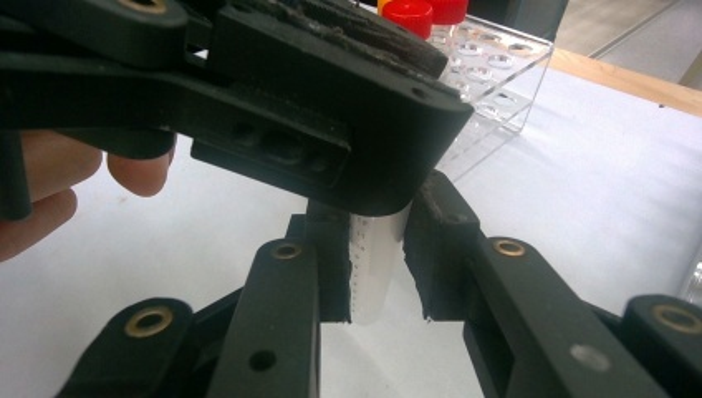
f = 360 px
**Question:** Is point [497, 294] nearer than 2 inches to the camera or not?
**Answer:** no

**Question:** From where this photo was taken, how far away is point [466, 305]?
**Answer:** 3.6 inches

**Question:** Distance, point [280, 262] to point [419, 370]?
**Answer:** 4.9 inches

**Question:** Who's farther from the camera here, point [484, 52] or point [303, 277]?
**Answer:** point [484, 52]

**Question:** Looking at this photo, what's the depth of point [419, 370]?
**Answer:** 6.7 inches

**Question:** Calculate the distance from point [466, 305] to point [129, 218].
**Answer:** 9.2 inches

**Question:** Find the depth of point [280, 262].
**Answer:** 3.1 inches

**Question:** depth of point [129, 218]
**Answer:** 9.5 inches

